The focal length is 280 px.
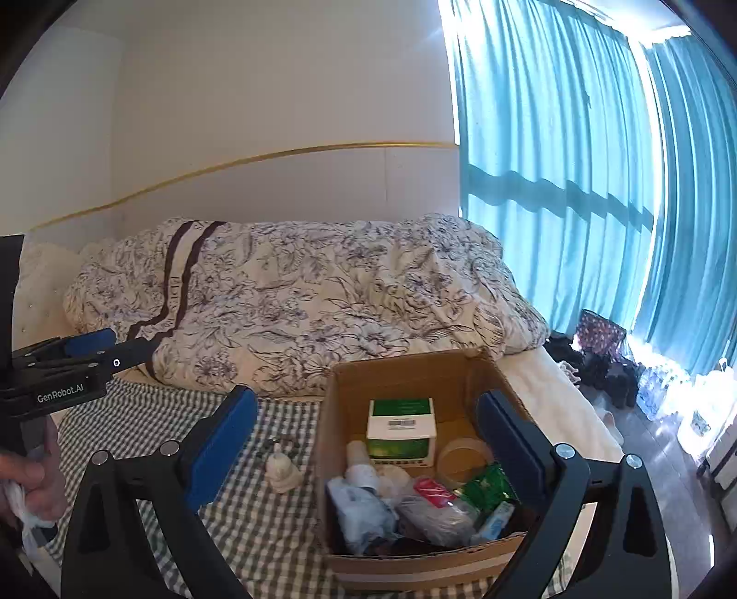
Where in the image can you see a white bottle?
(362, 463)

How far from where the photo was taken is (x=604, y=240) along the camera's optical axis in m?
1.245

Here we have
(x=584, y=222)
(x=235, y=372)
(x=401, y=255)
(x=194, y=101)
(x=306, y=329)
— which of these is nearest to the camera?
(x=235, y=372)

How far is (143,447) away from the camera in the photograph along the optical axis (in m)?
0.383

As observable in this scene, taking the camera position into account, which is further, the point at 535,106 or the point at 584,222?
the point at 584,222

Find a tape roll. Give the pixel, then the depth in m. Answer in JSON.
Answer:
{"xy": [463, 456], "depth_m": 0.370}

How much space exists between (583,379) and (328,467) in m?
1.604

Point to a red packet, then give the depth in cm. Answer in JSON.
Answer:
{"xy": [433, 489], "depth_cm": 27.5}

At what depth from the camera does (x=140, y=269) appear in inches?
30.61

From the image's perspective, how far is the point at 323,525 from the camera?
180 millimetres

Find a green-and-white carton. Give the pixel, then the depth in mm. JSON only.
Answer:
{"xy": [402, 431], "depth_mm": 346}

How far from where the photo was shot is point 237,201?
119.1cm

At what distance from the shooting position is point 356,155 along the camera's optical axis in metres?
1.108

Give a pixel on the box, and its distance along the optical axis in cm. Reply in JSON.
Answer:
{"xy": [461, 369], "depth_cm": 39.4}

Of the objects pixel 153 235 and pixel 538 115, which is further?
pixel 538 115

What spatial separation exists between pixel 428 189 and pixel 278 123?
2.475ft

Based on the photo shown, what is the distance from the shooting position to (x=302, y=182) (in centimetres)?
116.0

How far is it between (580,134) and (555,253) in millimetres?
725

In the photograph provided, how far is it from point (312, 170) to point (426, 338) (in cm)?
96.8

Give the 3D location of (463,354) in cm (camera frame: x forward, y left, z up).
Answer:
(38.1, -13.4, -6.3)

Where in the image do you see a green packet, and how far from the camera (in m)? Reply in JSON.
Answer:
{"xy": [488, 489], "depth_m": 0.267}

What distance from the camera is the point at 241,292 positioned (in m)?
0.775

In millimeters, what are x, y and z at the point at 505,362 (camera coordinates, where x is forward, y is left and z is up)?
(566, -302, -116)
